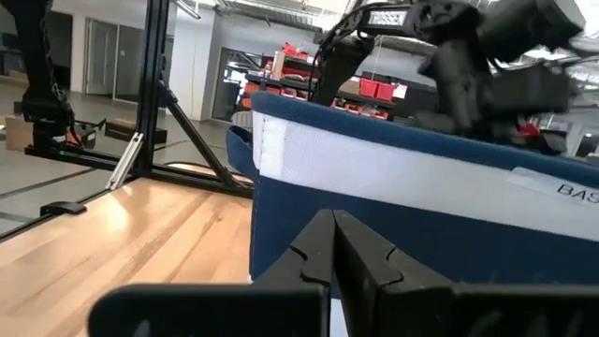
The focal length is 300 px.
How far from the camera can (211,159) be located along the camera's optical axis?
744 millimetres

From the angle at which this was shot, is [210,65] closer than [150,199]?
No

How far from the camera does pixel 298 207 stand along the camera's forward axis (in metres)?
0.150

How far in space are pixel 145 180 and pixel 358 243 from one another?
2.492ft

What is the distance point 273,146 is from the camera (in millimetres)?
143

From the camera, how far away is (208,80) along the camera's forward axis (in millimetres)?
4545

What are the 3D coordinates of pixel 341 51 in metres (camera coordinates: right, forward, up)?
(0.071, 0.545, 0.214)

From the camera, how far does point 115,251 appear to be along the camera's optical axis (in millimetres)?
439

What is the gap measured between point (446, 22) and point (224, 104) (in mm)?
4555

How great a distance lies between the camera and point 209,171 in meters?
0.825

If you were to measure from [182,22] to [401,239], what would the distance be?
5122 millimetres

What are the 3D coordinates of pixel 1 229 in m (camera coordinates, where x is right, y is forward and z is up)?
(-0.431, 0.434, -0.086)

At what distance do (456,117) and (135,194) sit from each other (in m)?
0.617

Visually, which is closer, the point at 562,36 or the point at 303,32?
the point at 562,36

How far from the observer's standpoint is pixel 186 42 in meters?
4.454

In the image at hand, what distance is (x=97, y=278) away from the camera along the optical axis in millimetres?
377

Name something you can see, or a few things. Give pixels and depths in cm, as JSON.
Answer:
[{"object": "bin", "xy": [412, 187], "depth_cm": 14.3}]

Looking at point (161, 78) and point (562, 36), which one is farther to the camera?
point (161, 78)
